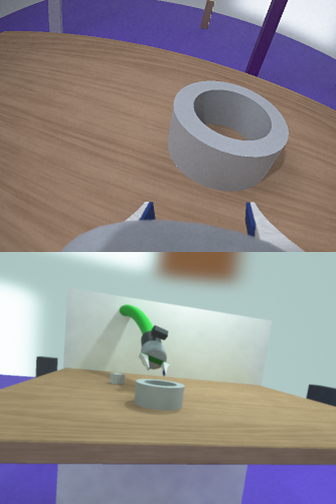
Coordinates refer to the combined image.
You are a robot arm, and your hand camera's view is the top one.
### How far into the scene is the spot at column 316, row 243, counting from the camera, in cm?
15.6 cm.

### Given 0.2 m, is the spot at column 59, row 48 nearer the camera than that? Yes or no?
No.

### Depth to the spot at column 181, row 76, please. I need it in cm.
34.5 cm.

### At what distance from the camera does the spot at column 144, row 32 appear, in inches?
103.1 in.

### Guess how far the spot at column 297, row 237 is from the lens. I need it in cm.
16.1 cm.

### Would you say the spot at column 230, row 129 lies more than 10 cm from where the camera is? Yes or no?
Yes.

